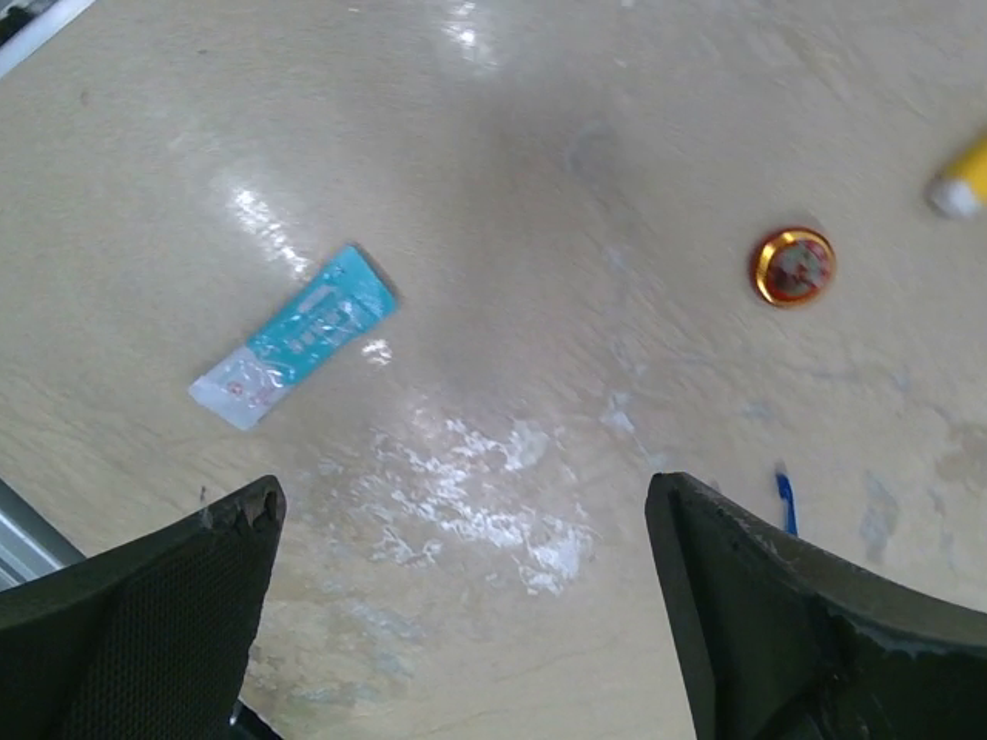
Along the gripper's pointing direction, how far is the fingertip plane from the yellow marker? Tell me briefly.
Close to 0.09 metres.
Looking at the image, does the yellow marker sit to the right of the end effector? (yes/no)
yes
